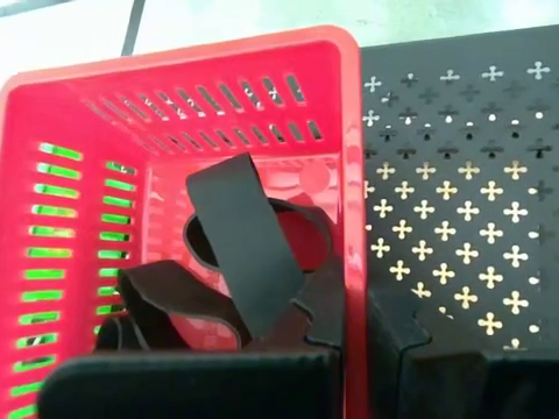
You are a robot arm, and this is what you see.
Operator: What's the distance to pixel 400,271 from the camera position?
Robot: 14.0 cm from the camera.
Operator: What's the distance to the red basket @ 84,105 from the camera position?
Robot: 14.8 cm from the camera.
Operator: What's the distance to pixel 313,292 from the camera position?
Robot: 7.8 cm from the camera.
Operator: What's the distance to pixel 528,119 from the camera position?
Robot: 13.1 cm from the camera.
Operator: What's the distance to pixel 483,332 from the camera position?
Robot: 12.3 cm from the camera.
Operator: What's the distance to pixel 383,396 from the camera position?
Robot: 7.1 cm from the camera.
